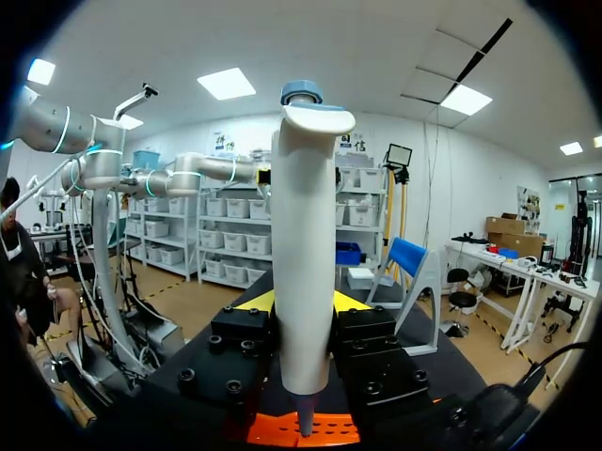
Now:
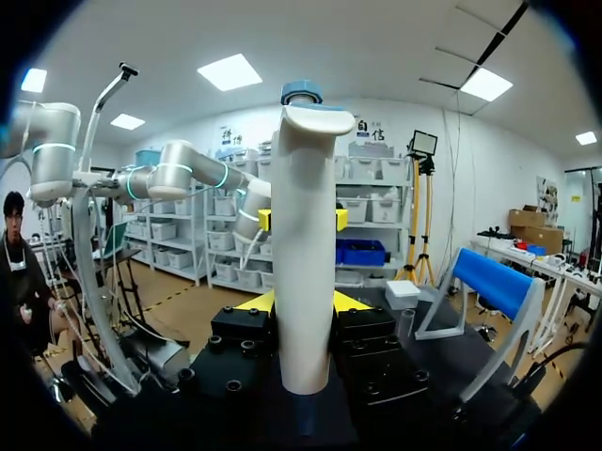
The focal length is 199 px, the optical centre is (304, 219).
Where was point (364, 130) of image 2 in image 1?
[347, 141]
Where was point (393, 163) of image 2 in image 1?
[370, 172]
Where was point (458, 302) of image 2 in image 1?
[431, 300]
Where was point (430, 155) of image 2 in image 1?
[405, 166]
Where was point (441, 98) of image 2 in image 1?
[422, 112]
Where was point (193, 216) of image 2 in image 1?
[186, 215]
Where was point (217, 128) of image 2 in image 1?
[211, 133]
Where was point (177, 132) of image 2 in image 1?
[172, 135]
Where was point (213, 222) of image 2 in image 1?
[204, 221]
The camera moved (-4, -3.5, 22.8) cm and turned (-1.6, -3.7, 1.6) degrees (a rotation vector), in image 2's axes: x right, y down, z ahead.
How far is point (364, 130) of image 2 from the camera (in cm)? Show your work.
Same point in image 1: (347, 141)
Lens distortion: too large to triangulate
Estimated depth ≈ 232.4 cm
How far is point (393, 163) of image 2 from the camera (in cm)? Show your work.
Same point in image 1: (370, 172)
Lens distortion: too large to triangulate
Estimated depth ≈ 179.2 cm
